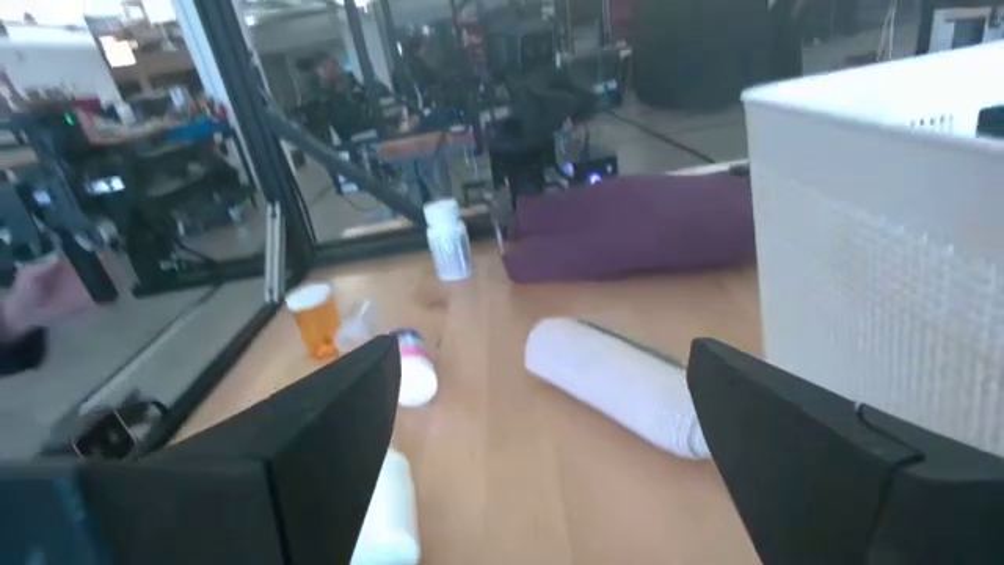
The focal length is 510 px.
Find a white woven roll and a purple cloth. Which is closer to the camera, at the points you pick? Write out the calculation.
White woven roll: at (629, 383), depth: about 32.9 cm
Purple cloth: at (661, 222), depth: about 54.3 cm
Compare the depths: 32.9 < 54.3
Closer: white woven roll
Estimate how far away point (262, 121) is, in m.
0.69
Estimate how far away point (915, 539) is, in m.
0.06
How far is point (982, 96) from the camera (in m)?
0.23
